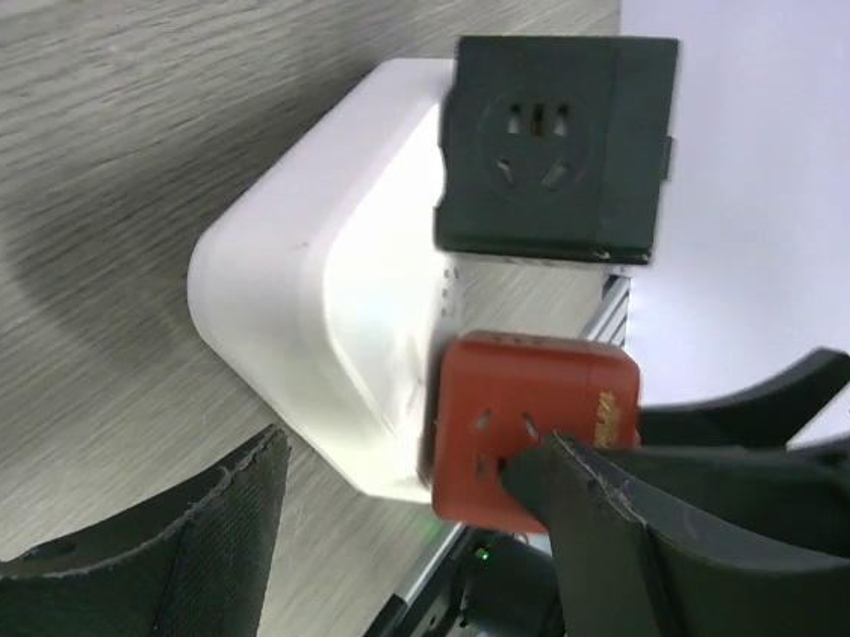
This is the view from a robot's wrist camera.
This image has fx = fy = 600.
The true width of the plug is 6.1 centimeters.
The plug appears at a camera distance of 15.8 centimeters.
